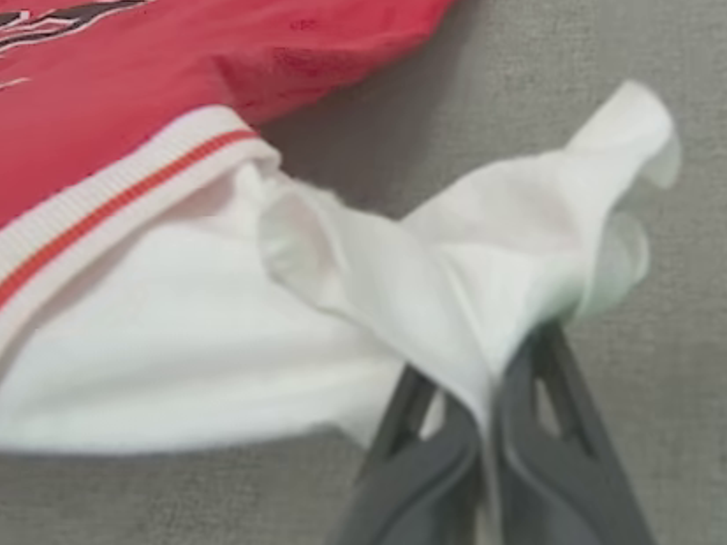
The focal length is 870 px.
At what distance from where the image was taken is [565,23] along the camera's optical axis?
0.878 feet

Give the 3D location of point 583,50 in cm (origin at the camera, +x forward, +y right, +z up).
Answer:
(25.7, 6.7, 6.9)

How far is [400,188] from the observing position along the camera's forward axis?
24.1 cm

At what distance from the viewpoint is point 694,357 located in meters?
0.184

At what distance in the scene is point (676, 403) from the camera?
7.06 inches

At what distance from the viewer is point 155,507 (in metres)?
0.205

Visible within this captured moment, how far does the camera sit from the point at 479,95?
25.6cm

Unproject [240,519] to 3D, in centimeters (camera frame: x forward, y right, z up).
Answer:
(19.6, -2.7, -5.5)

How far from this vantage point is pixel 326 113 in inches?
10.69

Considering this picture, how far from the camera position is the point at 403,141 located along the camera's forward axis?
0.830 feet

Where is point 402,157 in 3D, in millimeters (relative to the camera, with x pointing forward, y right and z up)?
(249, 11, 34)

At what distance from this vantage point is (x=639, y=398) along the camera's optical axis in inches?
7.19
